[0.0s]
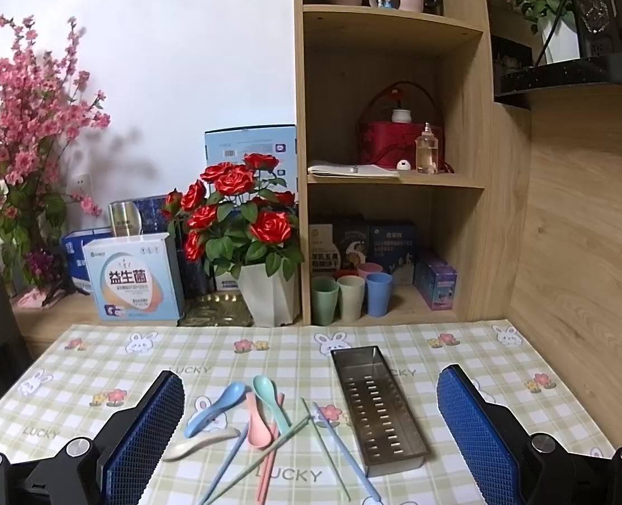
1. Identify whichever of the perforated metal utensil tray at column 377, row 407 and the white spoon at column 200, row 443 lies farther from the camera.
perforated metal utensil tray
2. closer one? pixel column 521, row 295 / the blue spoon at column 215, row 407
blue spoon at column 215, row 407
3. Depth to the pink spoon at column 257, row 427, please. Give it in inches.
19
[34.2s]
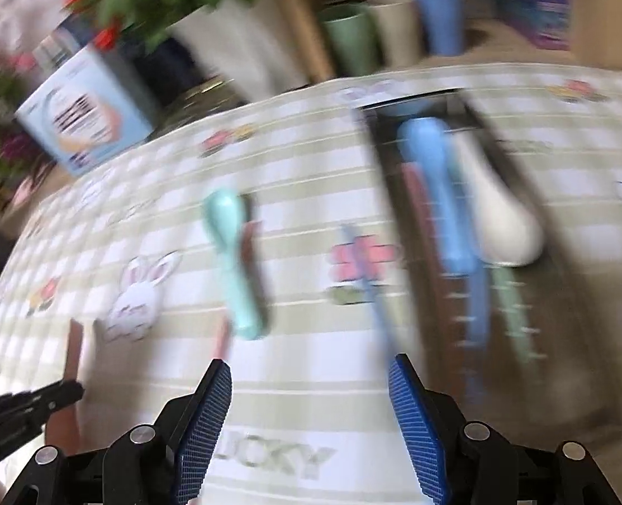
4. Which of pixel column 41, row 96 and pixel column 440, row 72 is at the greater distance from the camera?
pixel column 41, row 96
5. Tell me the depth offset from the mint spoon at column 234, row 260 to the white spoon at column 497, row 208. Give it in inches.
-2
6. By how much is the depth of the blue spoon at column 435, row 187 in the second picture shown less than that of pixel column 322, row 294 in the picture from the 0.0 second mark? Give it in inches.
23
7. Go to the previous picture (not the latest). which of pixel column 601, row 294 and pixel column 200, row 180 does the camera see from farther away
pixel column 200, row 180
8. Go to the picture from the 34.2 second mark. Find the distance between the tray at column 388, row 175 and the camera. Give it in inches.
11
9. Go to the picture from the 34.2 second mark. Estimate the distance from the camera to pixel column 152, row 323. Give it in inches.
10
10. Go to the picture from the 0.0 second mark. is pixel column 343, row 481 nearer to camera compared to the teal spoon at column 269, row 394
Yes.
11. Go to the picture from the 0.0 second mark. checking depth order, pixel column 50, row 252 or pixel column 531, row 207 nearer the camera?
pixel column 531, row 207
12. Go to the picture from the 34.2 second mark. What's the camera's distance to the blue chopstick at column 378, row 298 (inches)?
8
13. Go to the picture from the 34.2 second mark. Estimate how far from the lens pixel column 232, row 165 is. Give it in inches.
14
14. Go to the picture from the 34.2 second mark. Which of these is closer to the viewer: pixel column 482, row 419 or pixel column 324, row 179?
pixel column 482, row 419
